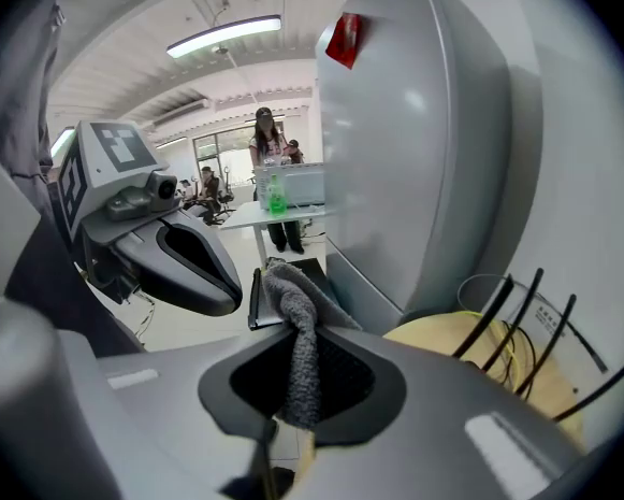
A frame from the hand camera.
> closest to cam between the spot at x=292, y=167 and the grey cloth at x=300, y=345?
The grey cloth at x=300, y=345
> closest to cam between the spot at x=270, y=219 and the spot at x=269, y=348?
The spot at x=269, y=348
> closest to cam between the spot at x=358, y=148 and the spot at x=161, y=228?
The spot at x=161, y=228
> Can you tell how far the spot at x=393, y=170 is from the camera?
31.4 centimeters
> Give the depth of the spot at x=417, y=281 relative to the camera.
32.7 centimeters
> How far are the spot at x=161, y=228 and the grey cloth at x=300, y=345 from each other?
14.9 centimeters
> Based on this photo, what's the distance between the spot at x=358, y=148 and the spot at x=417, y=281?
37.4 centimeters
